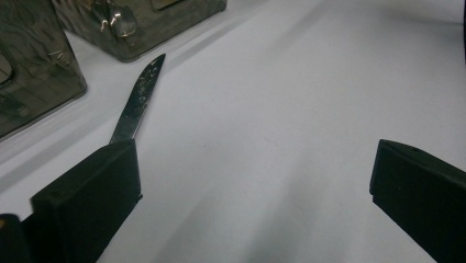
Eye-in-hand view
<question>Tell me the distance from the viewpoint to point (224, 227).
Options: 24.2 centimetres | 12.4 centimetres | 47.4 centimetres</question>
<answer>12.4 centimetres</answer>
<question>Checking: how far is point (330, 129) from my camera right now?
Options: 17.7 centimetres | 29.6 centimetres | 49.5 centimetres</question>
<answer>17.7 centimetres</answer>
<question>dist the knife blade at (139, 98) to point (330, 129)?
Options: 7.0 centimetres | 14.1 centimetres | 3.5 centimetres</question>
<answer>14.1 centimetres</answer>
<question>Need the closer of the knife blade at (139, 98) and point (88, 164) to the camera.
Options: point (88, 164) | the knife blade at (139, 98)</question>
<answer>point (88, 164)</answer>
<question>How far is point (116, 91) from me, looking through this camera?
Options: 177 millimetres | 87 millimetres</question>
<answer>177 millimetres</answer>
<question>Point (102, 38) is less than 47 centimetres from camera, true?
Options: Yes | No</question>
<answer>Yes</answer>
